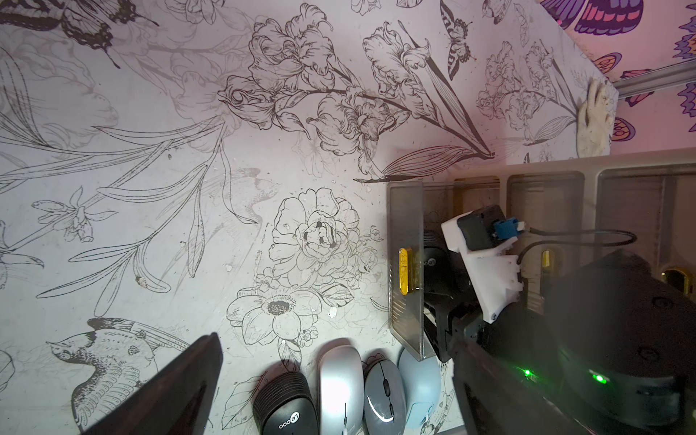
Work out how the tool tip must move in its own frame to touch the glossy dark grey oval mouse at column 385, row 396. Give it in centimeters.
Right by 6.0 centimeters, down by 23.4 centimeters and forward by 11.0 centimeters.
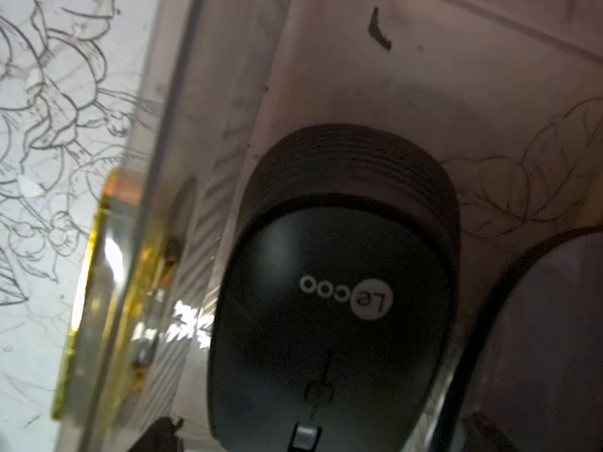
Work out how the tool tip must move in its own frame to touch the black mouse at column 335, row 310. Give it in centimeters.
Right by 0.3 centimeters, up by 2.4 centimeters and forward by 1.4 centimeters.
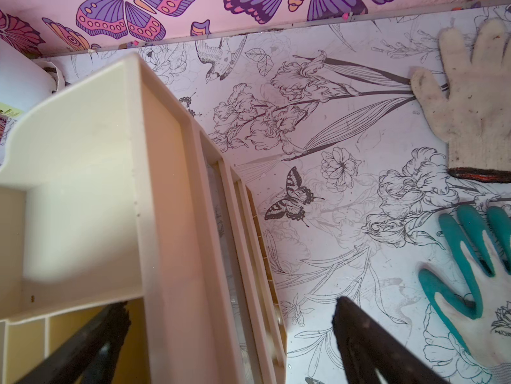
Work out how the tool tip must move in its own frame to touch the teal-coated glove at column 476, row 325. Give it in centimeters.
Right by 27.6 centimeters, down by 14.9 centimeters and forward by 9.2 centimeters.
